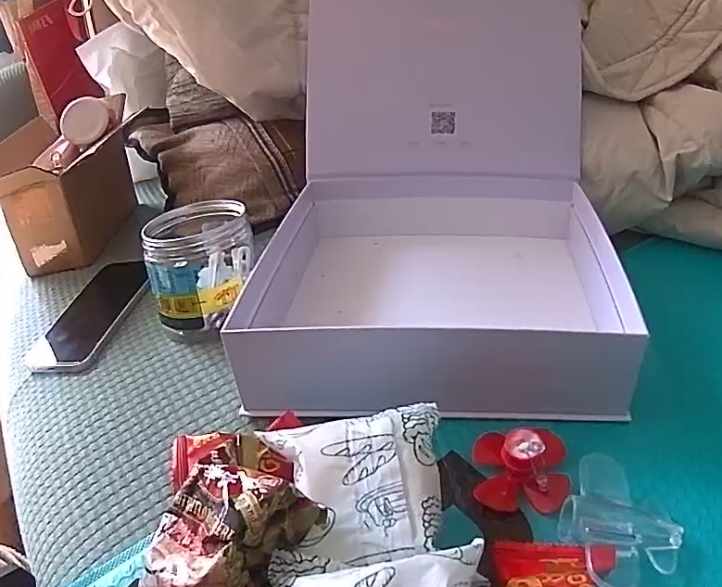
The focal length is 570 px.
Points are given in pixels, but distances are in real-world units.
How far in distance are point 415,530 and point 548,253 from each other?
0.303m

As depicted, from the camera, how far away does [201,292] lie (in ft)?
1.237

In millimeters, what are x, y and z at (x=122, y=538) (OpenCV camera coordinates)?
(-130, 119, 262)

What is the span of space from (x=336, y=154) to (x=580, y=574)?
1.228ft

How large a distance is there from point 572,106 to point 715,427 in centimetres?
28.1

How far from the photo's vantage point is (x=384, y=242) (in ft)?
1.586

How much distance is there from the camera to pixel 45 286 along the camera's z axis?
512 millimetres

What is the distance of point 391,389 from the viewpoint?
11.75 inches

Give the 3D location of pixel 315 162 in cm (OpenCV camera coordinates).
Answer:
(-4.0, -11.2, 47.6)

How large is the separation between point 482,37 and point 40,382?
43.6cm

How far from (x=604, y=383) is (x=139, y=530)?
0.258m

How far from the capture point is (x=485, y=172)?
17.87 inches

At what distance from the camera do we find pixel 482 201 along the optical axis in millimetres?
464

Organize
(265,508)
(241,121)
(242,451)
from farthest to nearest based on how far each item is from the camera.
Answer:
(241,121) → (242,451) → (265,508)

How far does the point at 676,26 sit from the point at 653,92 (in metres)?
0.088

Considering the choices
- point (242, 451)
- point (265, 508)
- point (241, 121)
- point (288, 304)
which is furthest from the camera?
point (241, 121)

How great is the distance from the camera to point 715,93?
1.368 feet

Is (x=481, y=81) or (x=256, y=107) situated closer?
(x=481, y=81)

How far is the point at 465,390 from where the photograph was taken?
11.54 inches

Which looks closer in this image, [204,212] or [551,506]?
[551,506]

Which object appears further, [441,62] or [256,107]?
[256,107]

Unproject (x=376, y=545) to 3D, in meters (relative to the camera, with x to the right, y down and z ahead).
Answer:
(0.005, 0.095, 0.202)

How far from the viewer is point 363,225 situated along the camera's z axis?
491 millimetres
